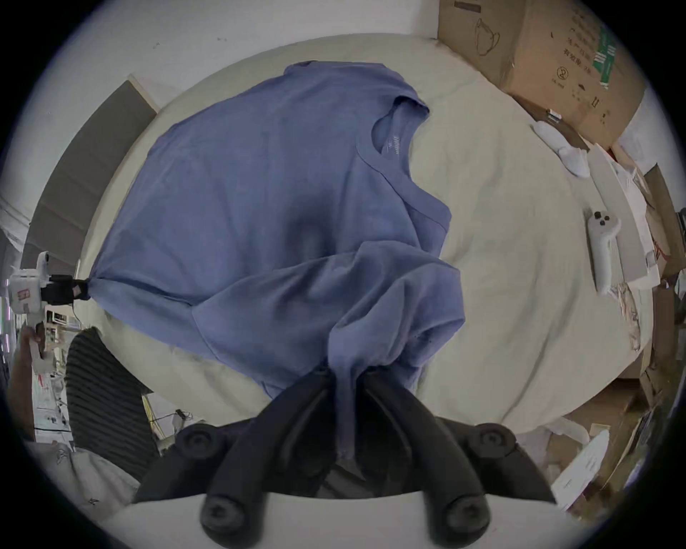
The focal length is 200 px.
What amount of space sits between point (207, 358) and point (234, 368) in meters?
0.044

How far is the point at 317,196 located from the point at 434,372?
0.177 metres

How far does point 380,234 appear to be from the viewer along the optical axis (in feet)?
0.501

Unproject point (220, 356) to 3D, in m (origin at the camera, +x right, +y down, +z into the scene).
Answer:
(-0.109, 0.073, 0.150)

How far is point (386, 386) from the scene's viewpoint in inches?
2.92

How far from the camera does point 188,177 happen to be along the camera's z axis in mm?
206

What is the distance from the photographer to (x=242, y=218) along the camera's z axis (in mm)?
180

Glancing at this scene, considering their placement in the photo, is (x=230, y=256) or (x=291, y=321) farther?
(x=230, y=256)

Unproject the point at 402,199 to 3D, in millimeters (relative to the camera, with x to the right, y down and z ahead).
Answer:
(50, -63, 159)

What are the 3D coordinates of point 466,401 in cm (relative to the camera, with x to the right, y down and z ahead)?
(10.1, 10.4, 12.5)

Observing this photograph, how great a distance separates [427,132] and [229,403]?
1.194 feet

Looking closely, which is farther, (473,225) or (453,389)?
(473,225)

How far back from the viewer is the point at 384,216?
0.511 ft

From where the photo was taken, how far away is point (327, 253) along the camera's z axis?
0.161 m

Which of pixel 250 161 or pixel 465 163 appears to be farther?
pixel 250 161

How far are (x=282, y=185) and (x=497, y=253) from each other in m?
0.212

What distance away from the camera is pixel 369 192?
163mm

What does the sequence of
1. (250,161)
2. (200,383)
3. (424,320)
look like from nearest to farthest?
(424,320) < (200,383) < (250,161)

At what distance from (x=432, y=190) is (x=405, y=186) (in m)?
0.032

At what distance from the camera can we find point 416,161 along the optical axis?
0.594 feet

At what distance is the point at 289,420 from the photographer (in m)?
0.055

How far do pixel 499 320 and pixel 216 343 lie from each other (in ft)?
0.806

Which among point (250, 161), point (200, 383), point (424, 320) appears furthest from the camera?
point (250, 161)
